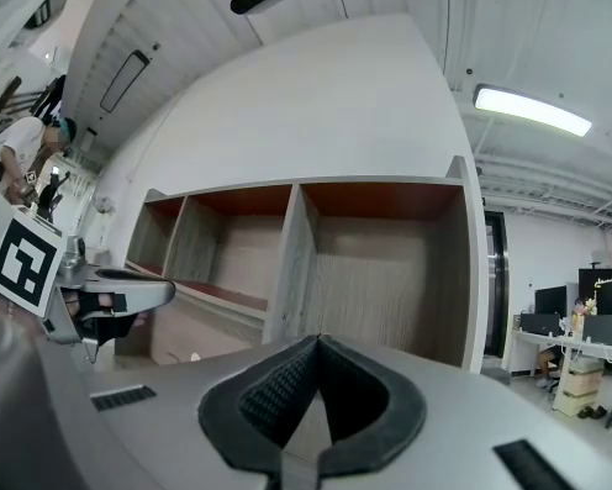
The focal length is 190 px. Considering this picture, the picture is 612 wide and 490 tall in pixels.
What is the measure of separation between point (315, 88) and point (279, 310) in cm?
77.9

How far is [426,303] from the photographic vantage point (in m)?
0.273

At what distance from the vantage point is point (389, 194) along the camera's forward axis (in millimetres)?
262

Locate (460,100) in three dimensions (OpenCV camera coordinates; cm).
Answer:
(138.9, -132.4, 110.7)

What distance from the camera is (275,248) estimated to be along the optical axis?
0.419 meters

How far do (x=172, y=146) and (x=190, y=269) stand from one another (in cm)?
102.4

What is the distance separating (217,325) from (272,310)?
0.861 feet

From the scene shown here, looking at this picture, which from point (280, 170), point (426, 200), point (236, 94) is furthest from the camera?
point (236, 94)

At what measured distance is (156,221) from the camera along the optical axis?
0.556 metres

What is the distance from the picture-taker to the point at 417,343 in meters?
0.260

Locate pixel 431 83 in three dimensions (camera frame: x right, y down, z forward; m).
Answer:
(0.395, -0.524, 0.408)

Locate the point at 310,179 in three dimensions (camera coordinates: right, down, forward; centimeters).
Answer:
(0.6, -10.2, 28.1)

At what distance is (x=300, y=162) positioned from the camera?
1.609ft

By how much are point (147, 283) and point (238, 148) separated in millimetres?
620

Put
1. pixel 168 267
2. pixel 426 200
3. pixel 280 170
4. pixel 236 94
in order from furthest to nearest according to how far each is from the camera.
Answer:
pixel 236 94, pixel 280 170, pixel 168 267, pixel 426 200

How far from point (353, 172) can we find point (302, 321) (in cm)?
34.8

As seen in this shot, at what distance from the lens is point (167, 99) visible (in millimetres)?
1740

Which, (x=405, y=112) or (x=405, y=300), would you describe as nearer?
(x=405, y=300)

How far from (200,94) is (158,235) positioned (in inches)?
53.01

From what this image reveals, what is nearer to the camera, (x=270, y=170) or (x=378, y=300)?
(x=378, y=300)

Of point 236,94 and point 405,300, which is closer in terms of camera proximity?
point 405,300

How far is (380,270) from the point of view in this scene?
31.7 cm

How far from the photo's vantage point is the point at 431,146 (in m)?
0.360
